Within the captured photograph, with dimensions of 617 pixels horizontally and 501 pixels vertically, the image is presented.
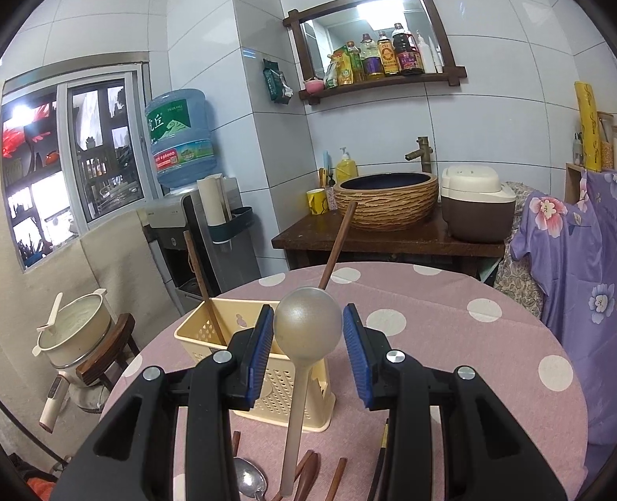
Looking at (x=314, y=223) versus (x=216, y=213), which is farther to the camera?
(x=314, y=223)

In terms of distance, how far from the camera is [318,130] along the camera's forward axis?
3.566 ft

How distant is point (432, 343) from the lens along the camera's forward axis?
0.316m

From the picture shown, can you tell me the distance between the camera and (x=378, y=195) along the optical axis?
0.672 meters

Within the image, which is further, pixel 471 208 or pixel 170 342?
pixel 471 208

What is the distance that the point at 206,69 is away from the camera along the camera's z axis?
0.752 m

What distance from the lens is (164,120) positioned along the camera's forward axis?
2.203 feet

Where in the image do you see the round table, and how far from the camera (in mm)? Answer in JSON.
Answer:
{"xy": [467, 349], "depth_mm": 282}

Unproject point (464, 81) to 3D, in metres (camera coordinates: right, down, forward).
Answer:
(0.648, -0.704, 0.667)

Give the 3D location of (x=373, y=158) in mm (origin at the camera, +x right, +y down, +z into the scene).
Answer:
(296, -421, 1028)

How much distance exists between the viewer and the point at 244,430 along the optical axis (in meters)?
0.240

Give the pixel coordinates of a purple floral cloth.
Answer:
[577, 290]

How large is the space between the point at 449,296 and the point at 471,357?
155mm

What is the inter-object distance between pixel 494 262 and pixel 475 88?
735mm

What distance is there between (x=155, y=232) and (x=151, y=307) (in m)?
0.342

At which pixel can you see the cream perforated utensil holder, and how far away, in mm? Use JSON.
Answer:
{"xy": [285, 382], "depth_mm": 187}

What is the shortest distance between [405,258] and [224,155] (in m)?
0.797

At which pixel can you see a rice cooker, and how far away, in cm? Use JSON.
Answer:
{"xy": [477, 207], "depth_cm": 49.1}

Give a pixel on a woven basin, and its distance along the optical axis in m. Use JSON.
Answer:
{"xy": [385, 201], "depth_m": 0.673}

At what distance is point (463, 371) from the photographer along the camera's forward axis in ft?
0.207

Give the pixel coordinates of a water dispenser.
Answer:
(182,139)

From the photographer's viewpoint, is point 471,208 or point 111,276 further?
point 111,276

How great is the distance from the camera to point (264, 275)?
1107 mm
